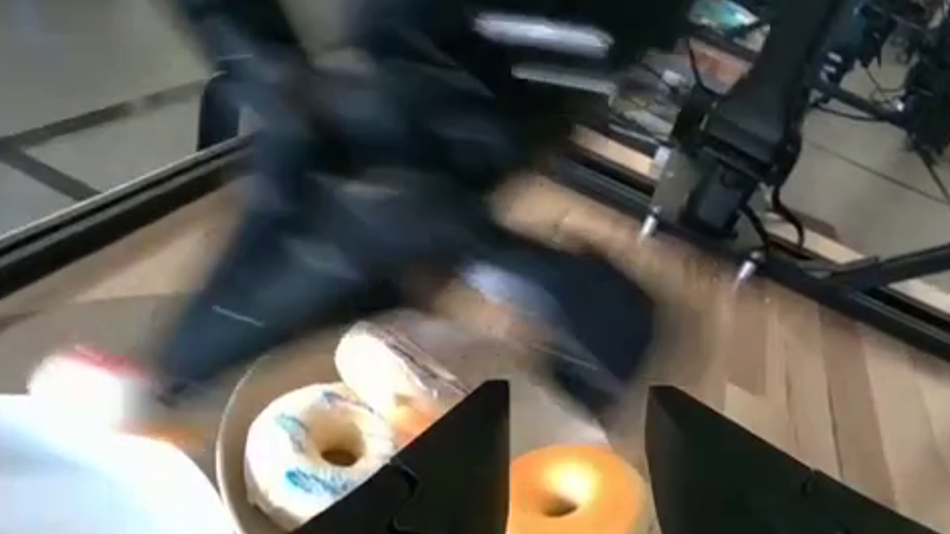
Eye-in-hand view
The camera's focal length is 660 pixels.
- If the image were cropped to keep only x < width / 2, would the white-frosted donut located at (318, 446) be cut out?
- no
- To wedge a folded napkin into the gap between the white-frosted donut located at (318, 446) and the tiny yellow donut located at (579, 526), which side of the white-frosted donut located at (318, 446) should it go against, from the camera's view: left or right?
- right
